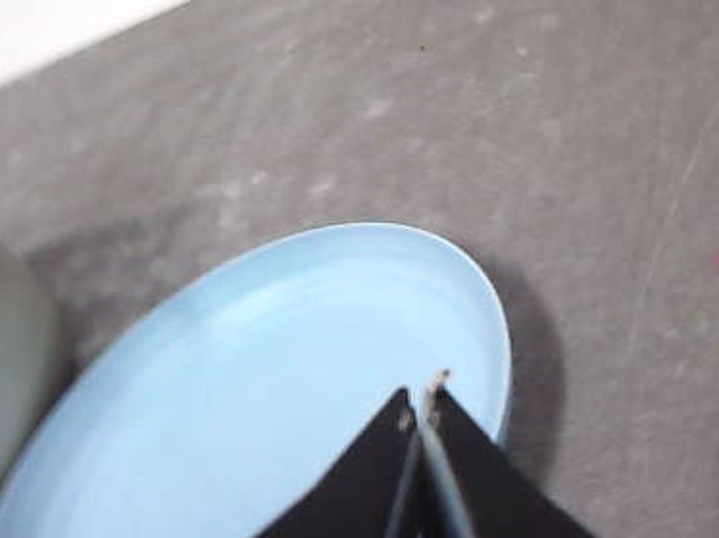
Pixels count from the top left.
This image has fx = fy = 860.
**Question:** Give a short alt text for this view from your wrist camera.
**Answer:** Gripper over a light blue plate on a grey surface

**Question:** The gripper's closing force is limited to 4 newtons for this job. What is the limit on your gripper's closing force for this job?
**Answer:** The closing force is limited to 4 newtons.

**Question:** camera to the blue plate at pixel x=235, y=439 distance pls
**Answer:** ~0.325 m

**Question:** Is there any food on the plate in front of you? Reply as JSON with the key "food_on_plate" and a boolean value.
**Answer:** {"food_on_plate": false}

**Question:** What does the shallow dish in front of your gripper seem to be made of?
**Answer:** It seems to be made of smooth plastic or glazed ceramic.

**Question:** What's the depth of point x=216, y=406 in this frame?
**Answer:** ~0.344 m

